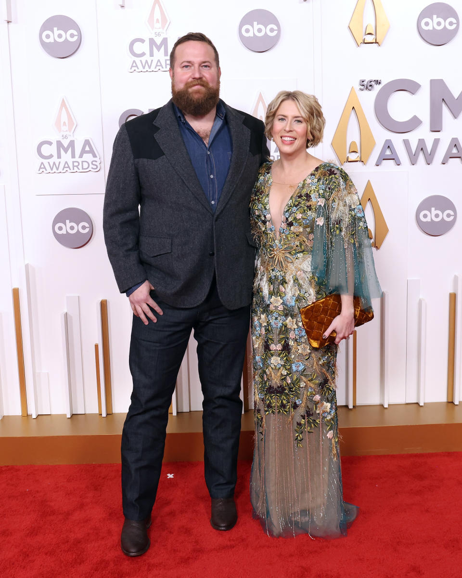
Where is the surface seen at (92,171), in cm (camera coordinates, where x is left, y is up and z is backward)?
(68, 58, -280)

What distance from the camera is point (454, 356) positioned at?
2.99 meters

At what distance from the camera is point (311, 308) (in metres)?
1.97

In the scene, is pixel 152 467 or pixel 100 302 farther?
pixel 100 302

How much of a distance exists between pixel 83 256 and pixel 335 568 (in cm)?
184

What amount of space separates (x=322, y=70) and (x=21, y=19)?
1.45 meters

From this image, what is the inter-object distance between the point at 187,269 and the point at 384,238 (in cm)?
130

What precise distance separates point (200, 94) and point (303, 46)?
39.9 inches

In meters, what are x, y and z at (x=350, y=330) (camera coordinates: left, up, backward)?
(-0.42, -0.15, -2.02)

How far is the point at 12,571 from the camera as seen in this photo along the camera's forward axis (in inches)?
75.0

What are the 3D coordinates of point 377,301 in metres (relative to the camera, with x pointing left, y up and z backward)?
(-0.76, -0.07, -2.94)

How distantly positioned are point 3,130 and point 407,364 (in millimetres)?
2366

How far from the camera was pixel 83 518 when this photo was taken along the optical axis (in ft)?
7.32

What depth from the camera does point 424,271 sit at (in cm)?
293

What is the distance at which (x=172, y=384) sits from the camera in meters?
2.11

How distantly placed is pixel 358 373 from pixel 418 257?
2.22 feet

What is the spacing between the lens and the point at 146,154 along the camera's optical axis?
6.47 feet

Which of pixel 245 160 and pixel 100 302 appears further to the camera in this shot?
pixel 100 302

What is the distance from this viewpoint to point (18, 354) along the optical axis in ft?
9.61

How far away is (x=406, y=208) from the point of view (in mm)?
2854

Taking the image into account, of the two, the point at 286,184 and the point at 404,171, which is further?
the point at 404,171
